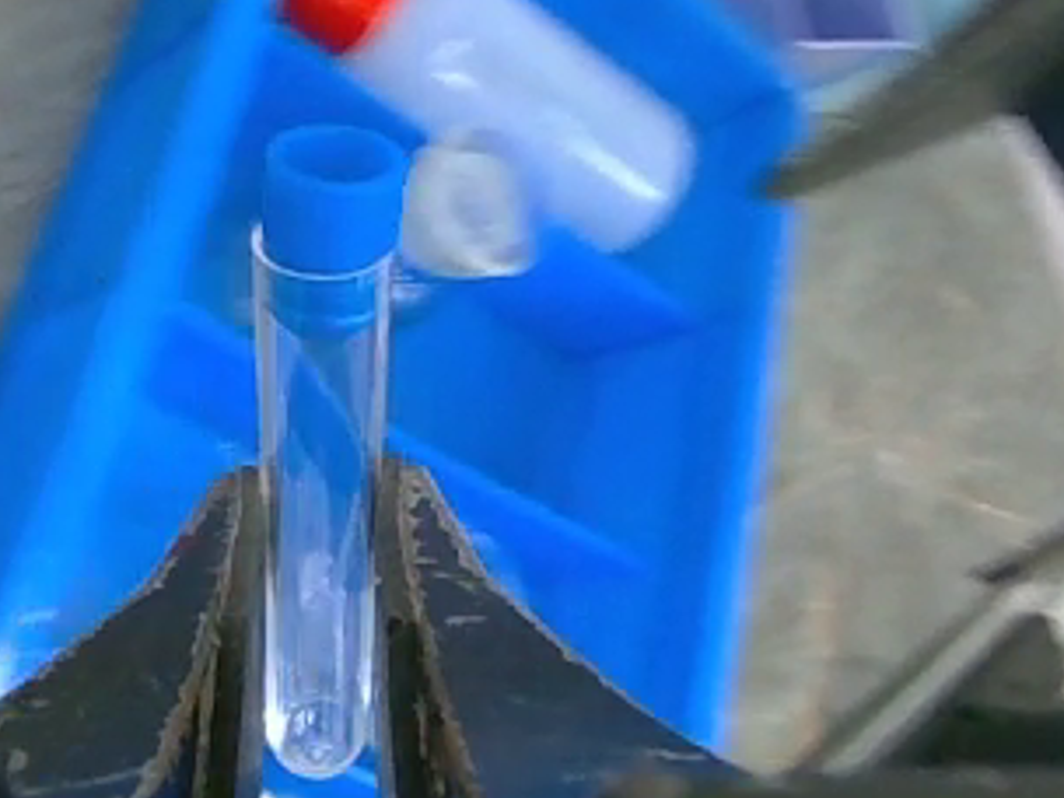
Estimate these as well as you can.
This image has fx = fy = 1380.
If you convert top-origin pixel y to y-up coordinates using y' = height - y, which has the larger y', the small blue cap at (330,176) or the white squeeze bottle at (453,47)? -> The white squeeze bottle
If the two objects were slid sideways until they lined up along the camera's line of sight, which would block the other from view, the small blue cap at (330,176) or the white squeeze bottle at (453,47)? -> The small blue cap
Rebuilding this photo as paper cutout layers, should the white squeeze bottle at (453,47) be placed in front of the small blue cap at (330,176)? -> No
